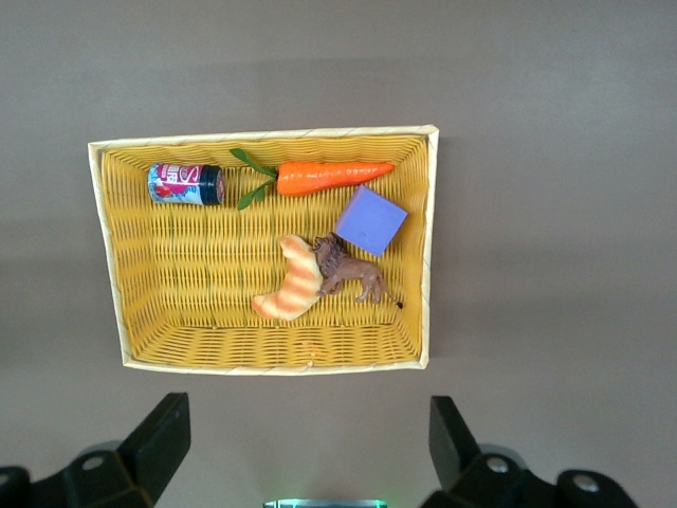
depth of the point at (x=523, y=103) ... 49.6 cm.
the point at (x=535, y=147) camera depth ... 50.8 cm.
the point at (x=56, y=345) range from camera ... 58.0 cm.
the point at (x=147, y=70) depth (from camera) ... 49.5 cm.
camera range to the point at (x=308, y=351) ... 53.2 cm.
